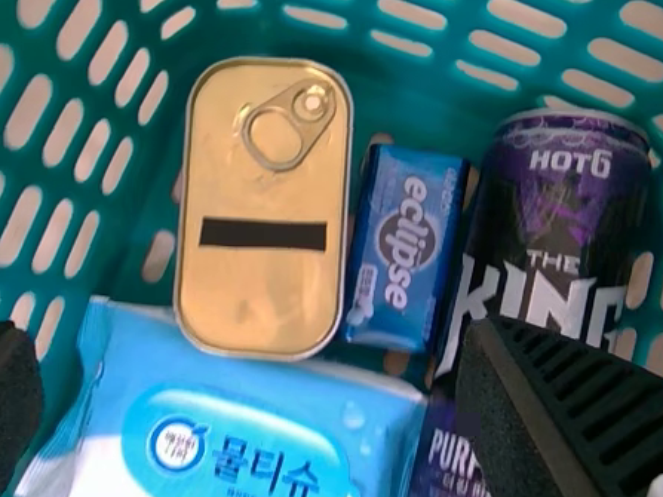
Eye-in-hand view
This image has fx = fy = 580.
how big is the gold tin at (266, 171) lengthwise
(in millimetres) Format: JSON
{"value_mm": 101}
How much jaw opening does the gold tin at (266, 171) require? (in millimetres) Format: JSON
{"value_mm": 56}
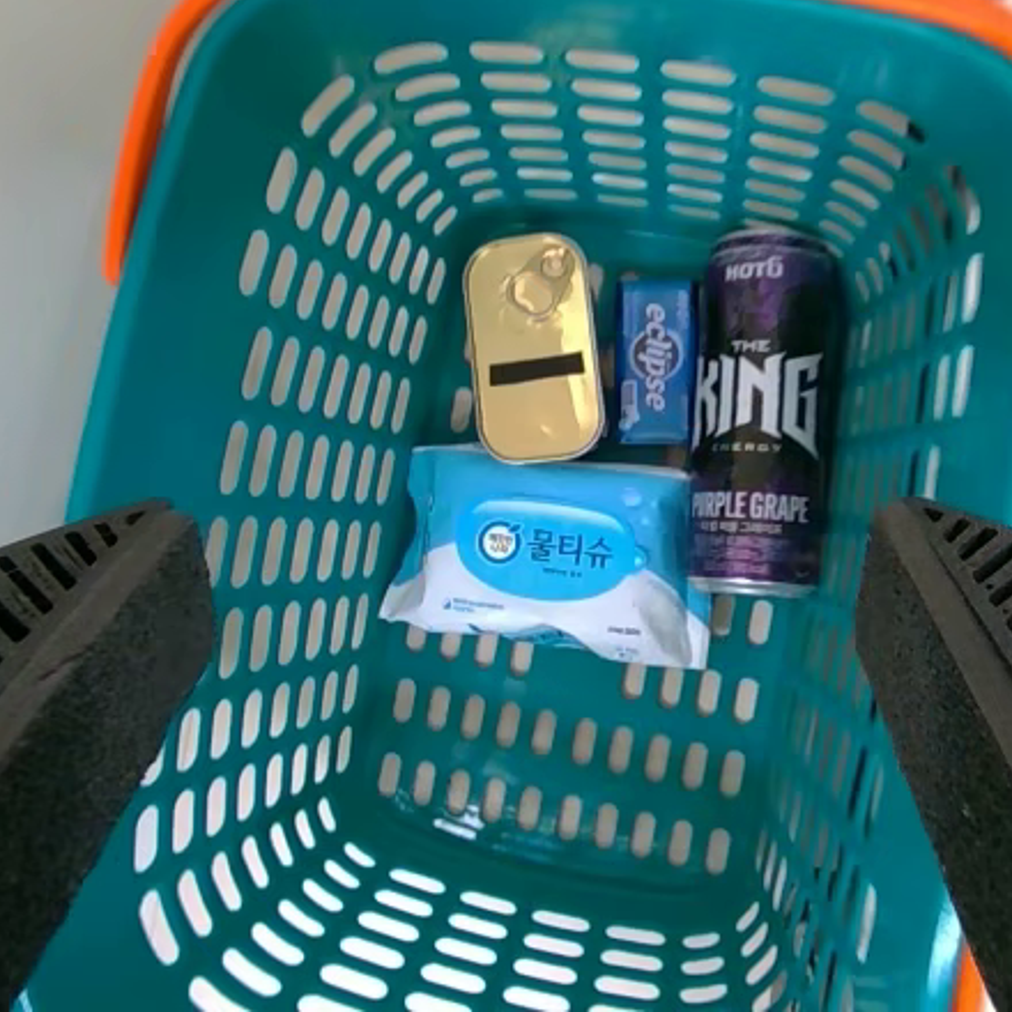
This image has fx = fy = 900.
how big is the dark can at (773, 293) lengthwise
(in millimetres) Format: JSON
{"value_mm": 154}
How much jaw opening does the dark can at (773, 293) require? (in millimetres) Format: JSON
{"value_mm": 56}
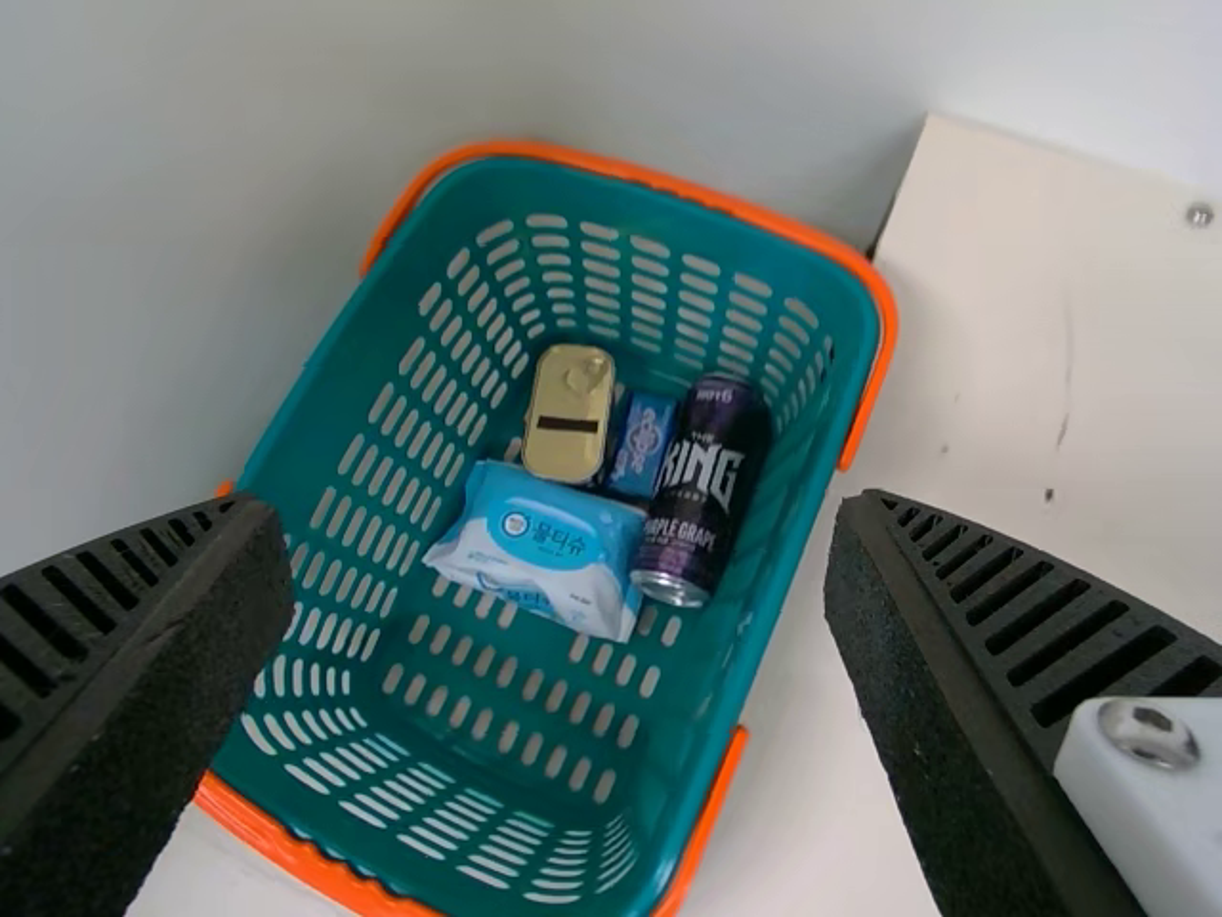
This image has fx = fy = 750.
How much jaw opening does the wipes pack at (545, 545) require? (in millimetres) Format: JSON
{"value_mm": 120}
